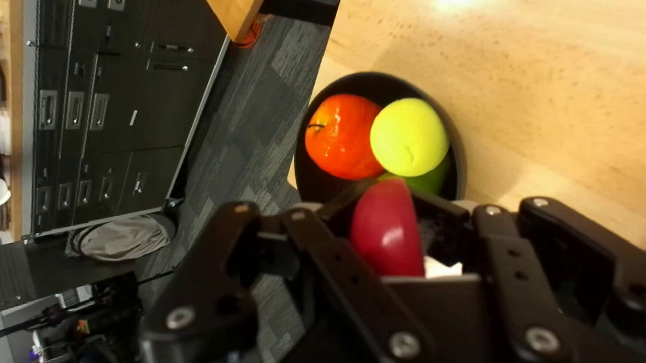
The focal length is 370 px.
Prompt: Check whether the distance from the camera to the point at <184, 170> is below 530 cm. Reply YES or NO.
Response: YES.

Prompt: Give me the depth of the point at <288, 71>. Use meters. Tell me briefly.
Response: The point at <288, 71> is at a depth of 1.713 m.

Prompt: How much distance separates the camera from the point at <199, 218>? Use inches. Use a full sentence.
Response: The point at <199, 218> has a depth from the camera of 98.0 in.

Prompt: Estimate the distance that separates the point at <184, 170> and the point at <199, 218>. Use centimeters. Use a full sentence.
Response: In the real scene, the point at <184, 170> and the point at <199, 218> are separated by 33.8 cm, point to point.

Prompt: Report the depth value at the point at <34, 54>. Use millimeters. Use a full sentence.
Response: Relative to the camera, the point at <34, 54> sits at a depth of 1276 mm.

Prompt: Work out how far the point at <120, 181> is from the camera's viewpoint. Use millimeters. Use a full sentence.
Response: From where the picture was taken, the point at <120, 181> is about 2040 mm away.

